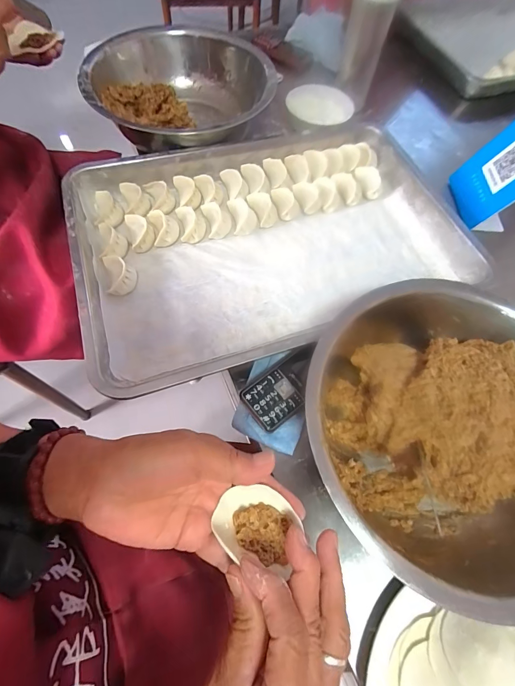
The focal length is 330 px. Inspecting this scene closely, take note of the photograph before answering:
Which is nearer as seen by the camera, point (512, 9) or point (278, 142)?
point (278, 142)

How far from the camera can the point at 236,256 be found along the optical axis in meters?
0.46

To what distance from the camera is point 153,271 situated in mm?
436

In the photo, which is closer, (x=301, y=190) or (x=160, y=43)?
(x=301, y=190)

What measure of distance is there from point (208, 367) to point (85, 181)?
1.096ft

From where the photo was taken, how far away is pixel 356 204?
50.5 centimetres

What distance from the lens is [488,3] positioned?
32.08 inches

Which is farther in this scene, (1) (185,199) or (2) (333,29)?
(2) (333,29)

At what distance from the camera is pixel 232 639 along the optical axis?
0.19 m

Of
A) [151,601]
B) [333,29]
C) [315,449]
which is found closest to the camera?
[315,449]

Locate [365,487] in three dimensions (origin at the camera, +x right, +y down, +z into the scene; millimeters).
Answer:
(109, 145, 333)

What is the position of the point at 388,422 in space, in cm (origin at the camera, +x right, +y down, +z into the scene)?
(12.6, 7.7, 31.9)

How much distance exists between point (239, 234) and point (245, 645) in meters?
0.43

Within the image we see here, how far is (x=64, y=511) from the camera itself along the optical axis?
0.714 feet

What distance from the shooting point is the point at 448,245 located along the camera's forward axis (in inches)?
17.81

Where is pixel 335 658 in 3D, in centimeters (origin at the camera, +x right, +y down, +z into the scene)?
(4.6, 18.4, 19.3)

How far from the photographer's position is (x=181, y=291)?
0.43 metres

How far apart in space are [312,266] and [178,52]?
44.7 cm

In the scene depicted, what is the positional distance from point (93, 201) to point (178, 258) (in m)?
0.15

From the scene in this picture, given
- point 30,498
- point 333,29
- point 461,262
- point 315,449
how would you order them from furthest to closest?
point 333,29 → point 461,262 → point 315,449 → point 30,498

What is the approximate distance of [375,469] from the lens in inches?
13.64

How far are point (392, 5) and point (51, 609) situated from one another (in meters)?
0.82

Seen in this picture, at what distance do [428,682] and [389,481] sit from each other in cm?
14.8
